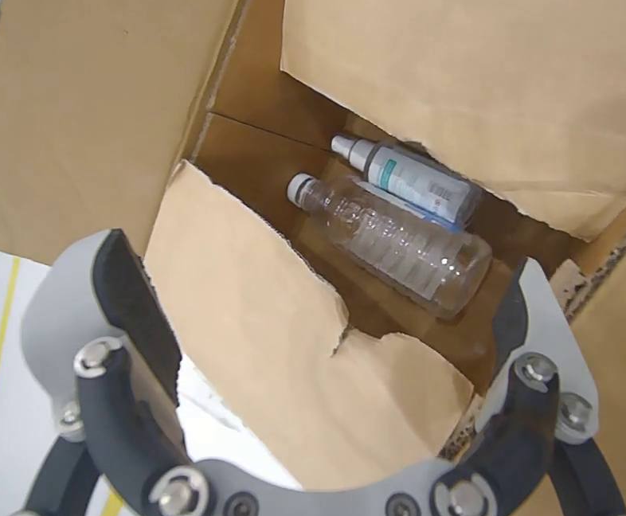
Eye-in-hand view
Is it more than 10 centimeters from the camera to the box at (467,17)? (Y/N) Y.
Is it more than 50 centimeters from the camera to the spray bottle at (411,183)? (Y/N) N.
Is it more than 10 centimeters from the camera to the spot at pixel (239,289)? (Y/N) Y.
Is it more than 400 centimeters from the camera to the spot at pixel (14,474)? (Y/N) N.
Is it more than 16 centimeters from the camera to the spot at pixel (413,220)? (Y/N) Y.
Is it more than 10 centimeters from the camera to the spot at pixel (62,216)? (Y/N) Y.
